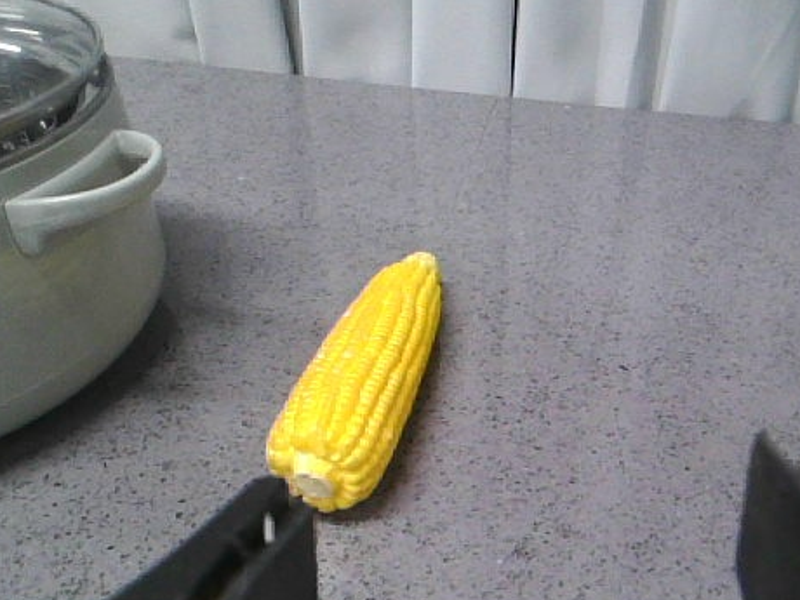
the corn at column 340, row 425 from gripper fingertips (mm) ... 243
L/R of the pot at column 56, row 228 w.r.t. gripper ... left
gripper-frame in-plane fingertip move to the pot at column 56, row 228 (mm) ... 182 to the left, then 24 down
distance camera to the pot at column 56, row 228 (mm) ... 341
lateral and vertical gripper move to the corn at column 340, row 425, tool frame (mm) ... 72 to the left, then 100 down
